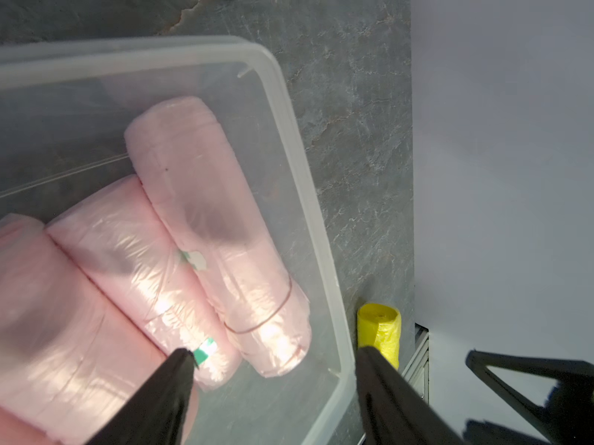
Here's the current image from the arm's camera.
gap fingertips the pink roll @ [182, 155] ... 9.1 centimeters
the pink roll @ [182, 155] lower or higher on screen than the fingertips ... higher
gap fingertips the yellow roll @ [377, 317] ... 27.5 centimeters
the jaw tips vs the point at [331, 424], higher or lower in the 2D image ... higher
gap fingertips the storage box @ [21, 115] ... 15.5 centimeters
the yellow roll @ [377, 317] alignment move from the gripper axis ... right 13.9 centimeters; down 16.4 centimeters
